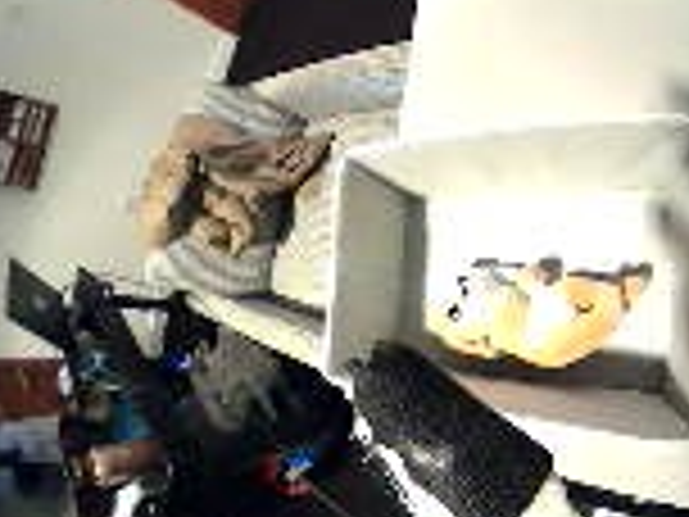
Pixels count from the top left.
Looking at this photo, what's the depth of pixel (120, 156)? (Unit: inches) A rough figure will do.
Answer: About 80 inches
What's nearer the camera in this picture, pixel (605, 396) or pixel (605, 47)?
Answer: Pixel (605, 396)
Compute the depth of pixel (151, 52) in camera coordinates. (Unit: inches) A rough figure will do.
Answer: About 80 inches
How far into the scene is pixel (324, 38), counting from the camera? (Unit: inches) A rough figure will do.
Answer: About 72 inches
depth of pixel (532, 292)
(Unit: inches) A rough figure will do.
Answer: About 12 inches
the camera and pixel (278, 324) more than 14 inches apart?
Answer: Yes
